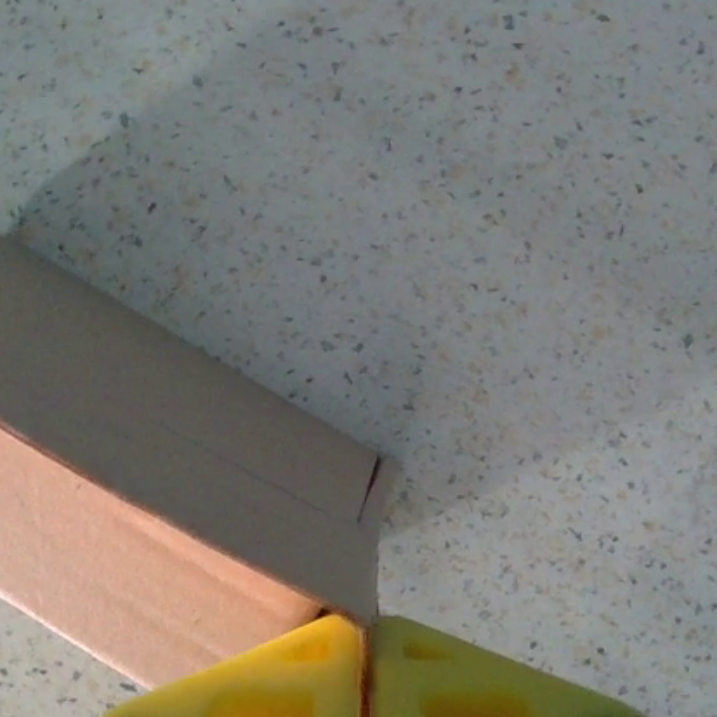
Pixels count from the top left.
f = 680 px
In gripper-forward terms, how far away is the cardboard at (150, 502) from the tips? 1.6 cm
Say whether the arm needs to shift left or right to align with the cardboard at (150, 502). left
